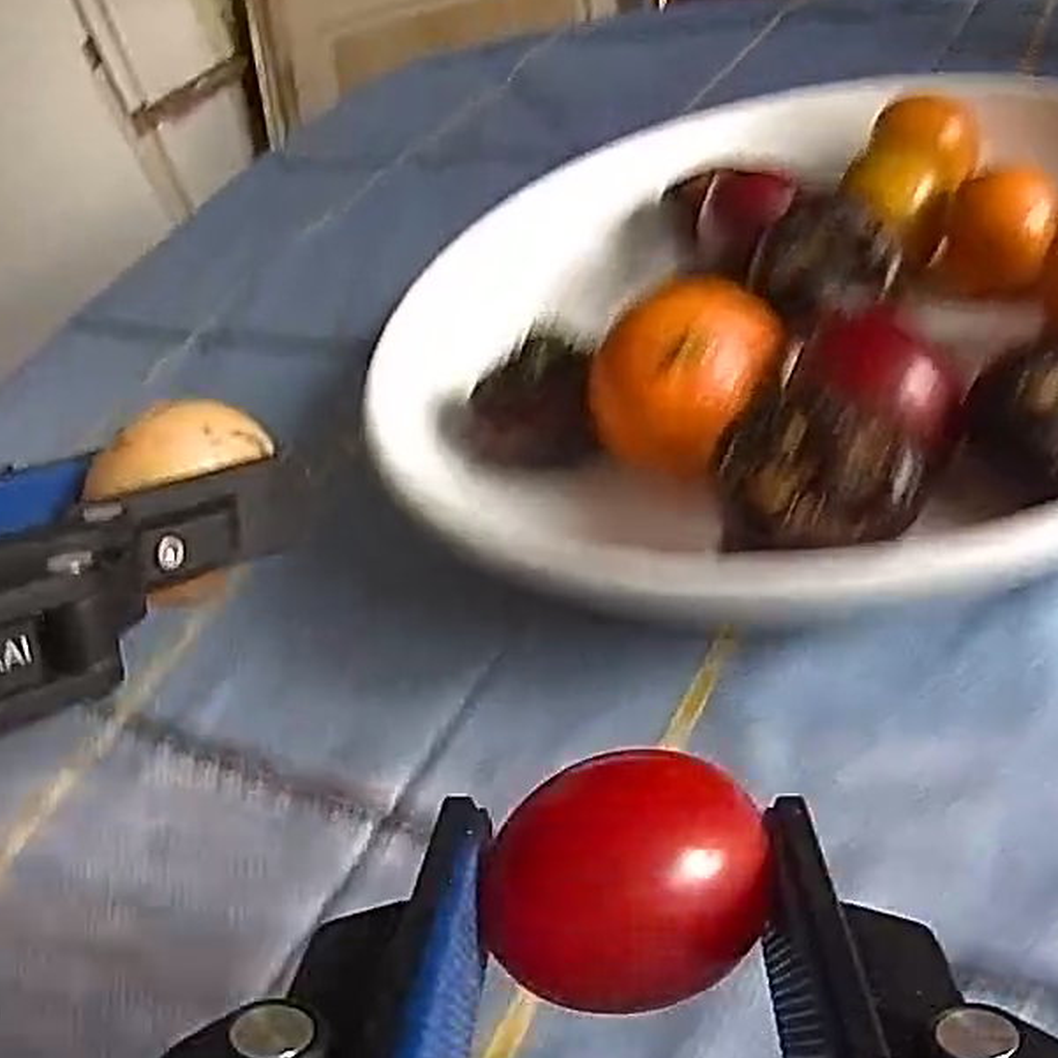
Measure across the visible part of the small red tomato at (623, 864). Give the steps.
Real size ≈ 2.8 cm
Edges: (623, 752), (623, 1011)
Size in pixels = 1011 - 752 = 259 px
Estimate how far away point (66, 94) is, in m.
1.239
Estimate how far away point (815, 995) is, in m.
0.088
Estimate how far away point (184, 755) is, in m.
0.261
